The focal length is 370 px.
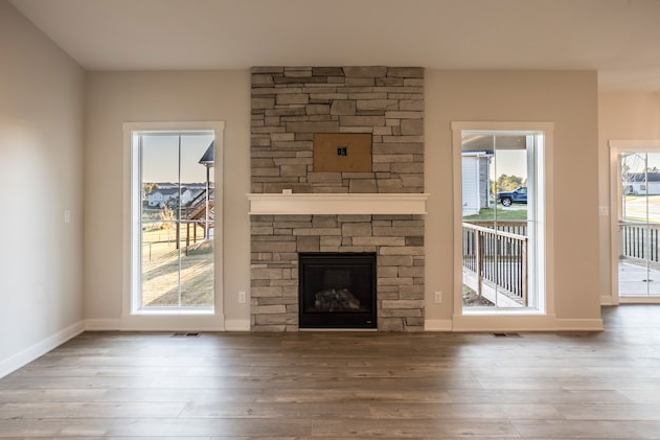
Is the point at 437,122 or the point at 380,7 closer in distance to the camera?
the point at 380,7

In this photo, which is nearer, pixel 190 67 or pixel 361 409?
pixel 361 409

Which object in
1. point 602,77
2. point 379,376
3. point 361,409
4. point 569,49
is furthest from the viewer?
point 602,77

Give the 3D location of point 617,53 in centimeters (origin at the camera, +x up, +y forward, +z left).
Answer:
(155, 343, -269)

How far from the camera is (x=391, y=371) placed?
2724 mm

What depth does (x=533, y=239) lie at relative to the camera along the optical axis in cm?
390

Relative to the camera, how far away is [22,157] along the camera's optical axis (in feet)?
9.41

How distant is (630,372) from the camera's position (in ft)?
8.91

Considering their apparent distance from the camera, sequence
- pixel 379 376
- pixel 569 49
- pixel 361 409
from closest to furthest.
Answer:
pixel 361 409 < pixel 379 376 < pixel 569 49

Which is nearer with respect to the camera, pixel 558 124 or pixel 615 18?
pixel 615 18

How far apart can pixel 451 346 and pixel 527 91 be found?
266 cm

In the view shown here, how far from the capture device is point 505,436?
6.39ft

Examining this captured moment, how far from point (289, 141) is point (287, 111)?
31 cm

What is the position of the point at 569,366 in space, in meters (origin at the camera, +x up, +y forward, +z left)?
(-1.13, 2.83, -1.85)

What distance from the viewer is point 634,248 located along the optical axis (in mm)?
4767

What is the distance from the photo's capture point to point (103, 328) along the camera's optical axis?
3.68m

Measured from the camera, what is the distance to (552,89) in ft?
12.3

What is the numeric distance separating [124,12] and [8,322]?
98.2 inches

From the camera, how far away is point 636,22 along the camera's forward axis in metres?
2.90

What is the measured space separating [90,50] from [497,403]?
4.31m

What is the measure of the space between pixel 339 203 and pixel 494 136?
1.82 metres

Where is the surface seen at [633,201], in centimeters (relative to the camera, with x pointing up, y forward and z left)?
(25, 478, -395)

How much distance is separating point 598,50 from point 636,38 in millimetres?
268
